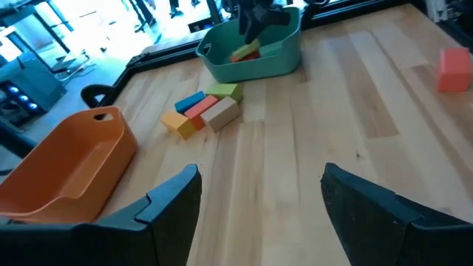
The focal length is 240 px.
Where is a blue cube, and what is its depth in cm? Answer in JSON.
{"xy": [182, 106], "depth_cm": 45.1}
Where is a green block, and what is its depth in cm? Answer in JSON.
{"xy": [222, 91], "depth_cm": 44.9}
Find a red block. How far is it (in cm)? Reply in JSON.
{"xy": [455, 63], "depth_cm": 32.0}
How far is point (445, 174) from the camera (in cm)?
25.6
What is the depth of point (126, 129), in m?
0.418
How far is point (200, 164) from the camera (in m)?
0.377
